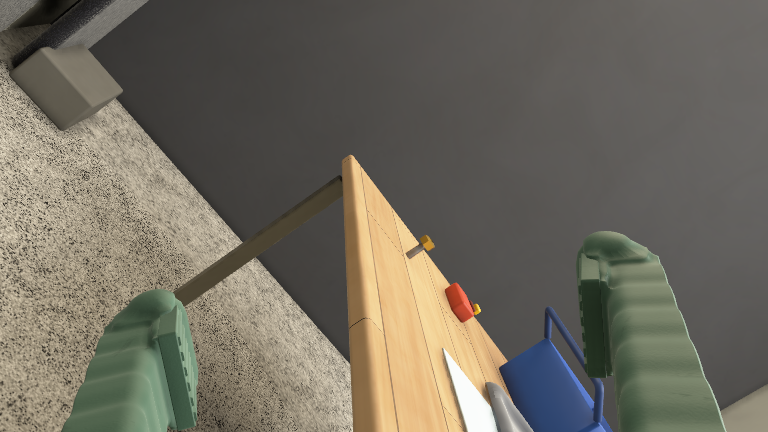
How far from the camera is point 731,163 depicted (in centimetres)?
273.3

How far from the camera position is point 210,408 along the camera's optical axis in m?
1.75

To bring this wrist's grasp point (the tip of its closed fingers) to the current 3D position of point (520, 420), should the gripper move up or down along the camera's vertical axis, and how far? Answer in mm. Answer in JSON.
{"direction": "down", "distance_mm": 428}

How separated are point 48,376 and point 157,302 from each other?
1299 millimetres

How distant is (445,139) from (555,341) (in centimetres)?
116.3

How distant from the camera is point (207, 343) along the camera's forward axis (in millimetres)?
1940

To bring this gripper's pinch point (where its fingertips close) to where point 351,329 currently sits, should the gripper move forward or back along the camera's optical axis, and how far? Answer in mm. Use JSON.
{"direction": "forward", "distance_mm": 693}

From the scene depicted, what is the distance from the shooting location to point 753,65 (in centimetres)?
258.4

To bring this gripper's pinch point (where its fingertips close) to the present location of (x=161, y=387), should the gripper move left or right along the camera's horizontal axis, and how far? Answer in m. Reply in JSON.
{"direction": "left", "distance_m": 0.068}

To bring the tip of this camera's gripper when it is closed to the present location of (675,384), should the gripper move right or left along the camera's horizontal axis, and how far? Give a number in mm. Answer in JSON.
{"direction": "right", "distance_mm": 59}

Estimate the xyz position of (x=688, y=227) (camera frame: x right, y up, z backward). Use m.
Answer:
(1.395, -0.053, -2.830)

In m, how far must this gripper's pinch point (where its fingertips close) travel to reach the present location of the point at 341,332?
2.71

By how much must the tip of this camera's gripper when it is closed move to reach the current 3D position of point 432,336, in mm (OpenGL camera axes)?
(98, -209, -1022)

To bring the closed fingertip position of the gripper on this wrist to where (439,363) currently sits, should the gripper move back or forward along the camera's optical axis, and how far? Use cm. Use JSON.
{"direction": "forward", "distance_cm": 92.9}

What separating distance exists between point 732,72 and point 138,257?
7.972 feet

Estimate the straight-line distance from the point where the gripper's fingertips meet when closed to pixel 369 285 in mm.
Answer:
822

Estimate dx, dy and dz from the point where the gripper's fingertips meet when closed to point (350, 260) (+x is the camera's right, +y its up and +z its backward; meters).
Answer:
(-0.062, -0.047, -0.914)

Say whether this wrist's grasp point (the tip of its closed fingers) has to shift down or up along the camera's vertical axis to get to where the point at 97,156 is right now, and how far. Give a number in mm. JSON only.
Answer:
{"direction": "up", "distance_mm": 232}

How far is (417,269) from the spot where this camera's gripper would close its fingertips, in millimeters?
1370

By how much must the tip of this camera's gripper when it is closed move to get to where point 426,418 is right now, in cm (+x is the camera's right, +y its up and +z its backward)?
(6.0, -25.1, -64.4)
